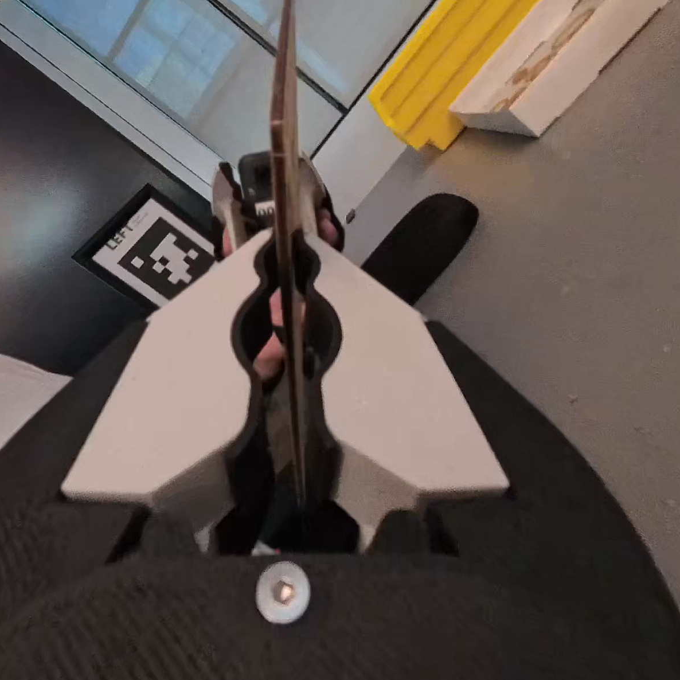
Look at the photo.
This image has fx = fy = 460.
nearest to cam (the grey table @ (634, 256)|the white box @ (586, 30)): grey table
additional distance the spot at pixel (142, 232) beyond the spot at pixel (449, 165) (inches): 15.4
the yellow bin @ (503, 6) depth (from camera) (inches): 17.9
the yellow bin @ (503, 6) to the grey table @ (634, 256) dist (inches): 15.7
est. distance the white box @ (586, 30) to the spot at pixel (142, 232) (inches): 32.0
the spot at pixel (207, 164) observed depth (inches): 108.3
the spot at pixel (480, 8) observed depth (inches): 17.9
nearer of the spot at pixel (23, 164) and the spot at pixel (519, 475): spot at pixel (519, 475)
